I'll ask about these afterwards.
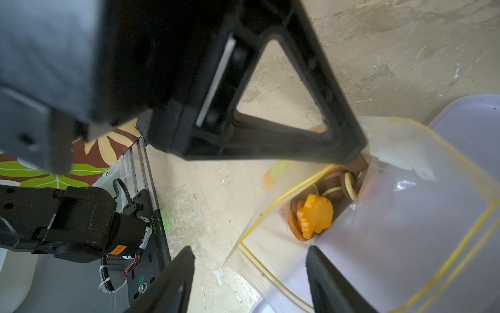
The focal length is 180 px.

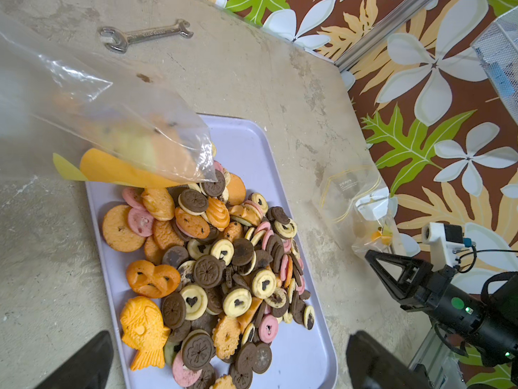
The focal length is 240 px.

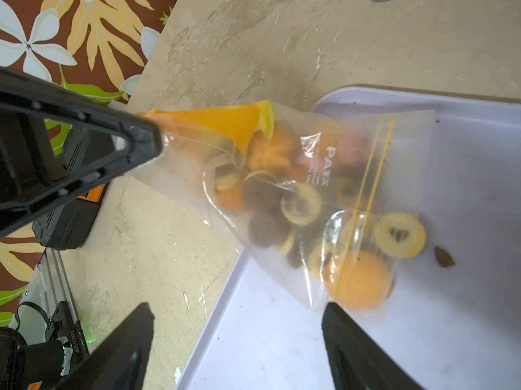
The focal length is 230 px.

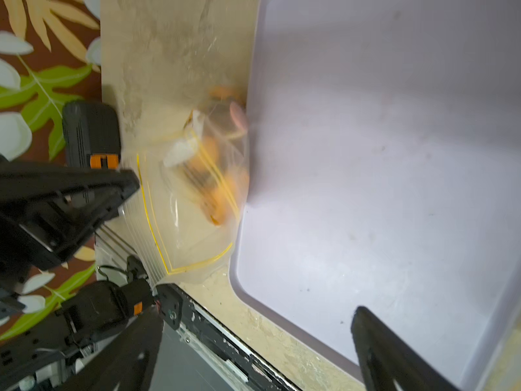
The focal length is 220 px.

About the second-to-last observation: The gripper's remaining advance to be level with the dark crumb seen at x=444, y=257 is 2.1 inches.
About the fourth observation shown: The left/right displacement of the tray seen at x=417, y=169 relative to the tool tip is 5.5 inches to the right.
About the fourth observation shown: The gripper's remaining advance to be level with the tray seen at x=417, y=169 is 4.6 inches.
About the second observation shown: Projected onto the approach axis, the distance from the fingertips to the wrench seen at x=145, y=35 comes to 12.7 inches.
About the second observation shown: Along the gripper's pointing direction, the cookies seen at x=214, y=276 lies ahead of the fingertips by 4.8 inches.
